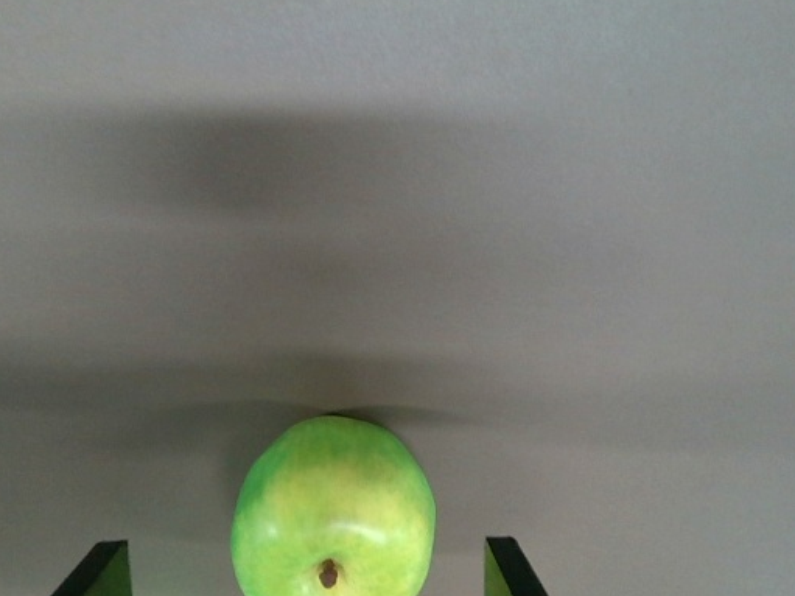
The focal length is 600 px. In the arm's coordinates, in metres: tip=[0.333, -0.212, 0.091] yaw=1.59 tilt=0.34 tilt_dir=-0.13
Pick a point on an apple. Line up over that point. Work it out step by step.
Apple: at (335, 523)
Going straight down, the gripper lands at: (331, 372)
Gap right in the picture ≈ 0.004 m
Gap up in the picture ≈ -0.027 m
Picture right, in the arm's axes = (cos(yaw), sin(yaw)) = (cos(1.59), sin(1.59)) = (-0.019, 1.000)
Picture up, in the arm's axes = (-sin(yaw), cos(yaw)) = (-1.000, -0.019)
Move = gap right · picture right + gap up · picture up = 0.004 · (-0.019, 1.000) + (-0.027) · (-1.000, -0.019) = (0.027, 0.005) m
New position = tip + move = (0.333, -0.212) + (0.027, 0.005) = (0.360, -0.207) m
Length of the move = √(0.027² + 0.005²) = 0.027 m
Lined up before moving (within 0.02 m)? 0.027 ≥ 0.02, so no
